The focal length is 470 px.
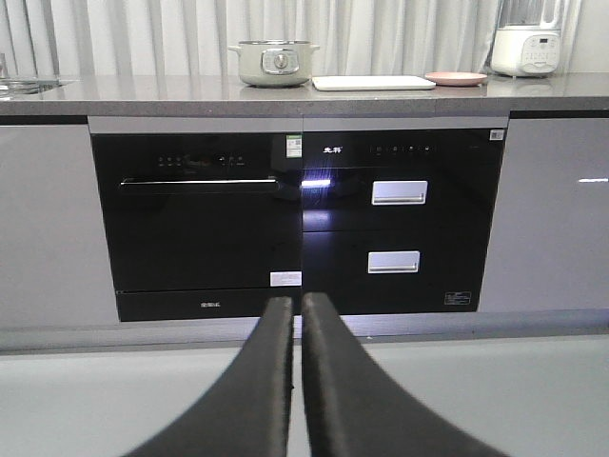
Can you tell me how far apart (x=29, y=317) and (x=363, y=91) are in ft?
4.158

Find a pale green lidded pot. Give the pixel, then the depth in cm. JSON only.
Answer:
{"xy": [277, 63], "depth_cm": 145.0}

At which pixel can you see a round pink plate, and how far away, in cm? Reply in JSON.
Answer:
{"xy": [456, 78], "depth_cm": 149.9}

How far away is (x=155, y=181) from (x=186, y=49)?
2.387 feet

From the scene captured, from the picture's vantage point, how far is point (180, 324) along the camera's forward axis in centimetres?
155.6

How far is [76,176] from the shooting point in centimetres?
134.1

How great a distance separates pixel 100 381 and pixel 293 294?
2.099ft

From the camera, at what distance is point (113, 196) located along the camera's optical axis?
1.369 metres

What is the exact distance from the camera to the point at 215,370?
147.9 cm

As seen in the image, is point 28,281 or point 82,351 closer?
point 28,281

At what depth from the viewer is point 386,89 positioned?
4.775 feet

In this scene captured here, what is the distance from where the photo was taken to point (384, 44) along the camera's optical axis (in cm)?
187.0

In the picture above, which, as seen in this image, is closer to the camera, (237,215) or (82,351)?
(237,215)

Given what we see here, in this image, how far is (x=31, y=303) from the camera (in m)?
1.490

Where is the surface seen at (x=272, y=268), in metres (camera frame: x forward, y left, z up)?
(1.490, 0.066, -0.194)

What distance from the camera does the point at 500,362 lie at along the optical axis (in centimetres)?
151.6

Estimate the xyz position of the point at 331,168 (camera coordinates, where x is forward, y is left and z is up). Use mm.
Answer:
(1378, -112, 117)

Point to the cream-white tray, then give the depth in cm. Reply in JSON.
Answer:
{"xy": [372, 82], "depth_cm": 155.0}

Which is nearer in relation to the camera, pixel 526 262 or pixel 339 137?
pixel 339 137

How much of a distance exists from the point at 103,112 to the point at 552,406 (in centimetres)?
148.6
